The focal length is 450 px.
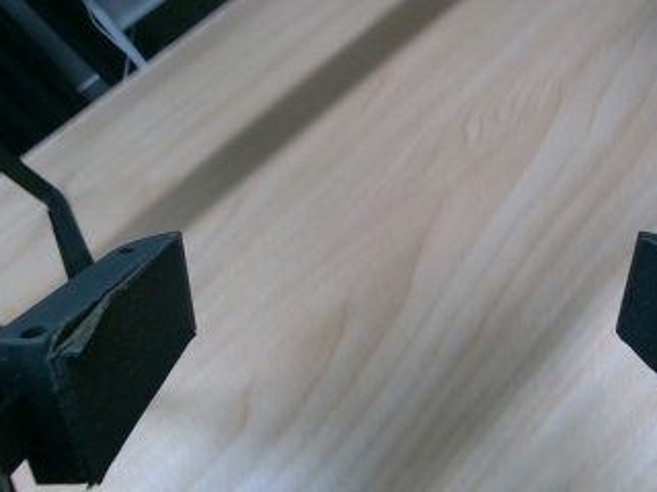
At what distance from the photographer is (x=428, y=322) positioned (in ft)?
0.634

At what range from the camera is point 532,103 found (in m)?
0.236

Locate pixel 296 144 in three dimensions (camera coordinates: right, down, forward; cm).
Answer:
(-2.0, -6.6, 29.2)

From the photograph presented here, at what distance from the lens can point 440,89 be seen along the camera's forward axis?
0.269 m

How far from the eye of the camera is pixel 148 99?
0.398 metres

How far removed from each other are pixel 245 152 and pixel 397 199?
4.86 inches

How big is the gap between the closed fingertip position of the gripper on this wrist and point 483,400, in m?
0.091

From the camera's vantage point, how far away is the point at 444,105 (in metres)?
0.260

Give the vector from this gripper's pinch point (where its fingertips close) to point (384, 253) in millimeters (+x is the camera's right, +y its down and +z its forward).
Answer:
(9, 1, 111)

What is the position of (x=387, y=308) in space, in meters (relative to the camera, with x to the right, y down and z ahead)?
(0.027, 0.029, 0.205)

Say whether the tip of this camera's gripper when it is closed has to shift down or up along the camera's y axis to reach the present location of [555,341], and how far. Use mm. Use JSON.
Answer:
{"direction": "down", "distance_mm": 36}

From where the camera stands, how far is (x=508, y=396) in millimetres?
165

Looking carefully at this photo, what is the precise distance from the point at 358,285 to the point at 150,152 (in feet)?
0.719

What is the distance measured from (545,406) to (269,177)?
7.88 inches

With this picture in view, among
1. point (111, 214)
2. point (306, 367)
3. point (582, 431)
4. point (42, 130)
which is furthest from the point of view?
point (42, 130)

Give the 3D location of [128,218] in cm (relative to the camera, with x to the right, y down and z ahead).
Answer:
(-13.5, -1.9, 31.6)

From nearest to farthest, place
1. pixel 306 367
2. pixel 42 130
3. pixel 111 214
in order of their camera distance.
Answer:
pixel 306 367
pixel 111 214
pixel 42 130

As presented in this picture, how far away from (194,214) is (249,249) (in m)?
0.058

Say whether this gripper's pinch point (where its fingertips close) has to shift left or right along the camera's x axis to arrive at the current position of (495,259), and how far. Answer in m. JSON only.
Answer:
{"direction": "right", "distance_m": 0.055}

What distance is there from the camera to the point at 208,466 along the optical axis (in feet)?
0.656

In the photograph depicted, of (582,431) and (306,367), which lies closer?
(582,431)

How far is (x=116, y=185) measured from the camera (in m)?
0.344

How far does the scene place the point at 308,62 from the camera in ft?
1.112

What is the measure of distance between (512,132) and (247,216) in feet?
0.519

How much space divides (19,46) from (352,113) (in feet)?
5.810

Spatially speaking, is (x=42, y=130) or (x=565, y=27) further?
(x=42, y=130)
